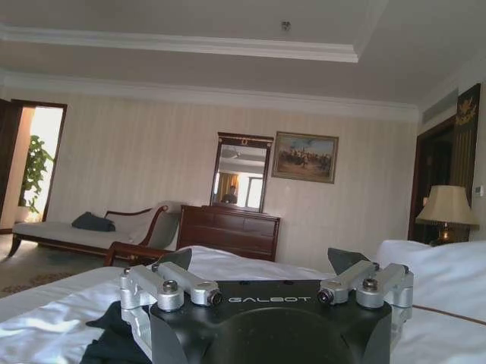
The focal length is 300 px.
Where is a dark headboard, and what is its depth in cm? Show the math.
Pixel: (247, 234)
Endpoints: (180, 225), (277, 238)
Size in pixels = sqrt((277 - 180)^2 + (238 - 225)^2) = 98 px
True size: about 109.1 cm
Depth = focal length * true size / size in pixels = 300 * 109.1 / 98 = 334.0 cm
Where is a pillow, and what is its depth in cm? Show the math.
Pixel: (86, 221)
Endpoints: (76, 219), (114, 225)
Size in pixels = sqrt((114 - 76)^2 + (225 - 219)^2) = 38 px
True size: about 44.1 cm
Depth = focal length * true size / size in pixels = 300 * 44.1 / 38 = 348.2 cm
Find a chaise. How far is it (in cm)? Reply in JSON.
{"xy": [150, 227], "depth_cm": 315.4}
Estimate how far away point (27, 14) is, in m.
2.946
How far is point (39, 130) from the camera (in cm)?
444.4
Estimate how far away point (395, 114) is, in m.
3.585
